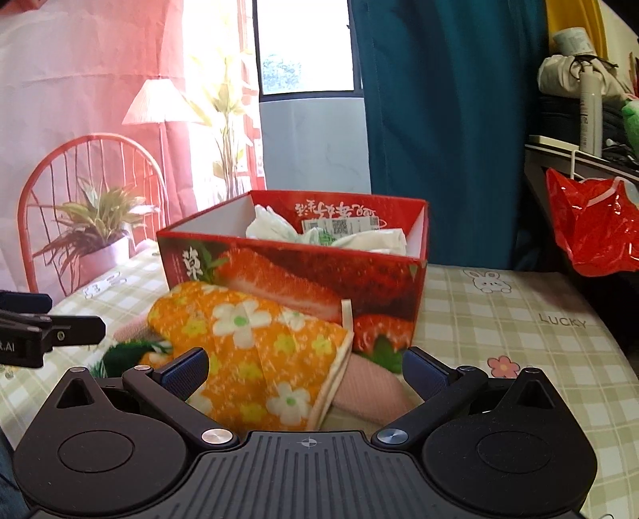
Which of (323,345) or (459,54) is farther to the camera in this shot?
(459,54)

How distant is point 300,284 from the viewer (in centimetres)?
27.6

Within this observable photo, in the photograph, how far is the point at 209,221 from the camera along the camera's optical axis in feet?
1.370

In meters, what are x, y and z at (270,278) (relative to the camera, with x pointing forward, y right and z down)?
(0.286, -0.034, -0.001)

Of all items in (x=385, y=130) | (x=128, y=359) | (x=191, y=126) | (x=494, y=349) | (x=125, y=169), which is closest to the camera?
(x=128, y=359)

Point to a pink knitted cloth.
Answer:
(368,391)

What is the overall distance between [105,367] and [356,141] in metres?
2.007

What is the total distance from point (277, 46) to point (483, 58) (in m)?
1.964

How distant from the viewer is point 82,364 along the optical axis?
296mm

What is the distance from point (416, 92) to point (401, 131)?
7.9 cm

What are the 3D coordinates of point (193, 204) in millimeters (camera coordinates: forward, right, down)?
(799, -325, -218)

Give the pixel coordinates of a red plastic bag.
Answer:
[590,223]

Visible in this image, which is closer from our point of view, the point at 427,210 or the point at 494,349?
the point at 494,349

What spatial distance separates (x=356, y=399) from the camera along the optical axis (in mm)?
245

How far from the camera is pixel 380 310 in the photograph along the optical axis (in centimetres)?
25.6

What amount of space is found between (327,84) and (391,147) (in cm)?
173.1

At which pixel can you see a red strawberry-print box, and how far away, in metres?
(295, 275), 0.274 metres

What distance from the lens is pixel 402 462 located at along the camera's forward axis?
0.159 feet

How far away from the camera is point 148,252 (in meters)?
0.627

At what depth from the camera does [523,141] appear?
0.352 metres

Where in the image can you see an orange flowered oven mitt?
(255, 343)
